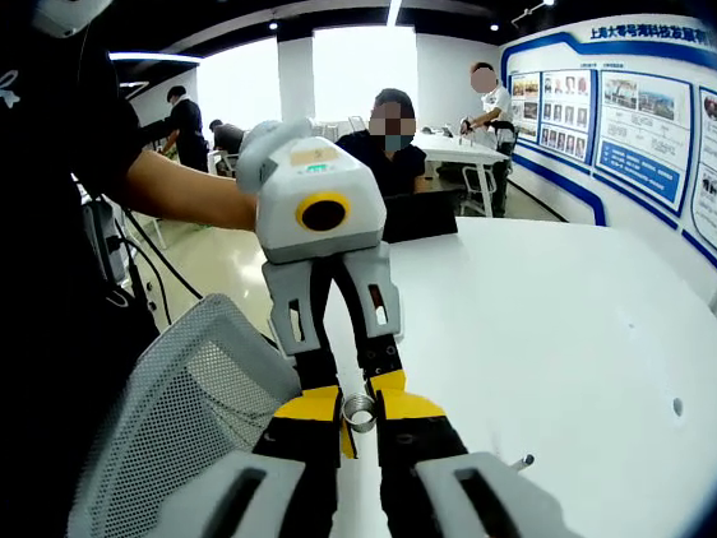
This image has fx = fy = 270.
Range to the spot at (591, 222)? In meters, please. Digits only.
2.003
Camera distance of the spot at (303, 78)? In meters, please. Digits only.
3.682
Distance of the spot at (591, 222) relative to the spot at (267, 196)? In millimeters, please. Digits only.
3142
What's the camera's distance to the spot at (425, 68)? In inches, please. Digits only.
135.0
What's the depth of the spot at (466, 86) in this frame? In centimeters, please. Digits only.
349.1
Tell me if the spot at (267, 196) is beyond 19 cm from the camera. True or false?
false
